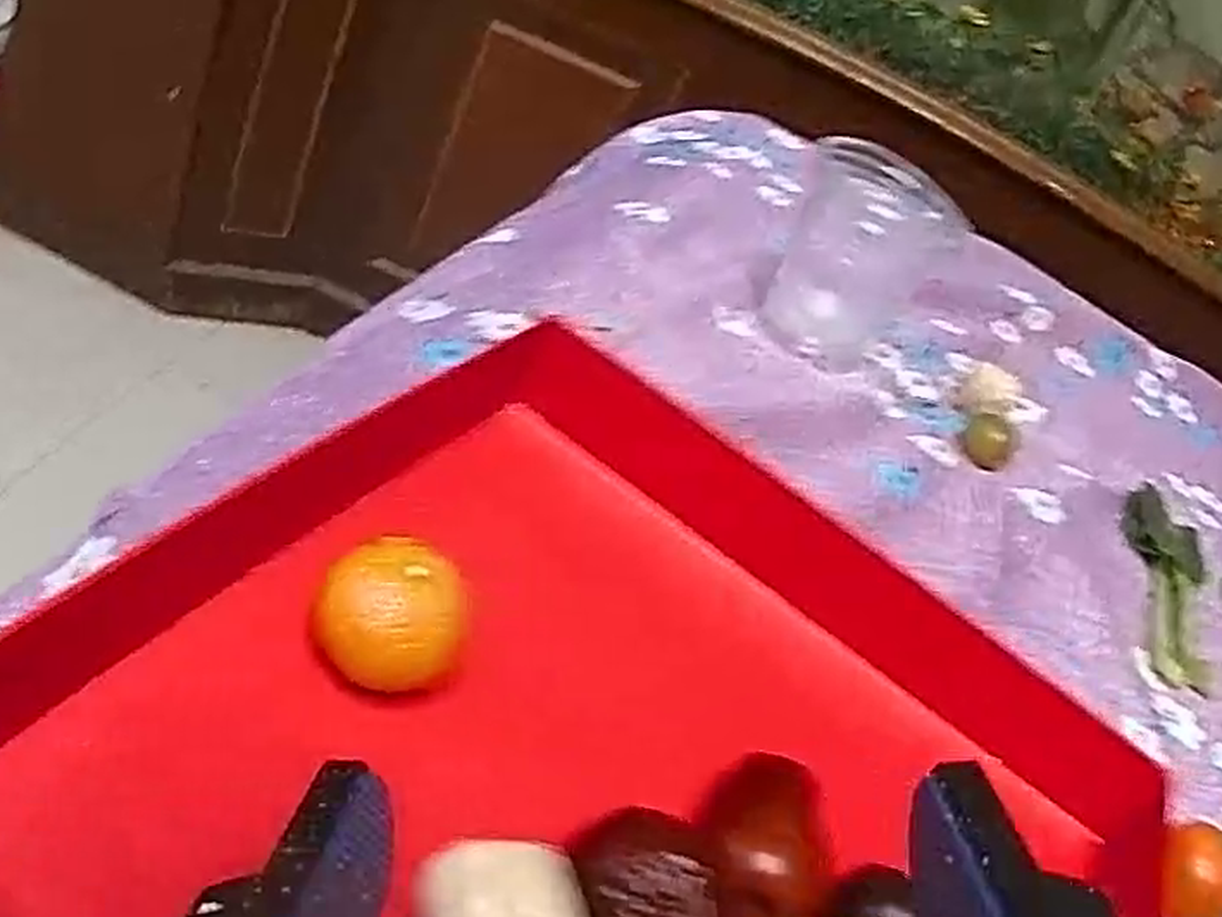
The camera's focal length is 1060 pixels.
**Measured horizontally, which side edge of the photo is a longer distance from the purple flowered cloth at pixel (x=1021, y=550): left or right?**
left

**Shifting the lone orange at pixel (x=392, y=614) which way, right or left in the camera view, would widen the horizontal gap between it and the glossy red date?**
left

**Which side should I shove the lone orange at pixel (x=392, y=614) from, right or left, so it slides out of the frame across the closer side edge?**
right

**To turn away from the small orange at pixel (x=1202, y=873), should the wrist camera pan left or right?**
left

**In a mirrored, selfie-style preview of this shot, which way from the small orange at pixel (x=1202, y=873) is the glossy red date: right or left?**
right

